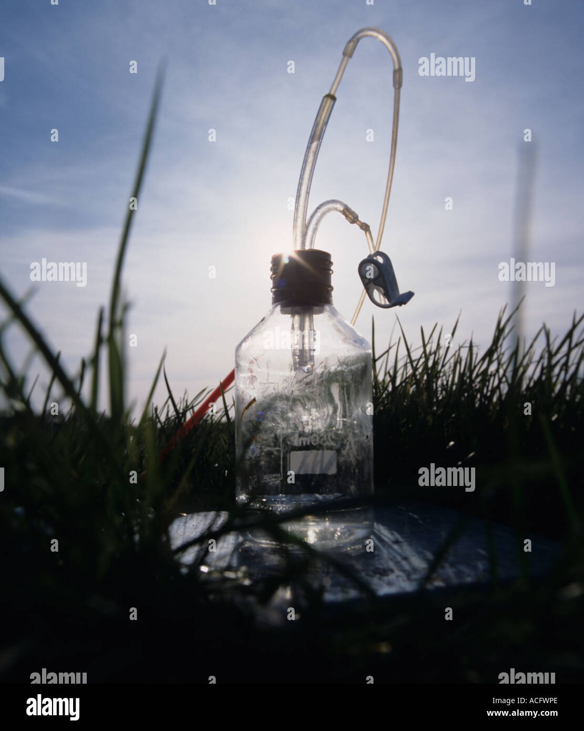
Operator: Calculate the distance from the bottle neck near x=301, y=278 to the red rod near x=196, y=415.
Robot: roughly 12.6 centimeters
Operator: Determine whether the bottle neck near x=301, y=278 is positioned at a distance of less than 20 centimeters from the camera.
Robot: no
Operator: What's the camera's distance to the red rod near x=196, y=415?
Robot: roughly 47.8 centimeters
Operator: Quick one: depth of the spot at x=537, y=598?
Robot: roughly 22.6 centimeters
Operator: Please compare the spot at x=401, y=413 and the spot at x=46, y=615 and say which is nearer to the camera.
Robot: the spot at x=46, y=615
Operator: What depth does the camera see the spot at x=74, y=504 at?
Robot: roughly 24.8 centimeters
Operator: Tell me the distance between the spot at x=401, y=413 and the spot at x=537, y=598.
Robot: roughly 30.5 centimeters
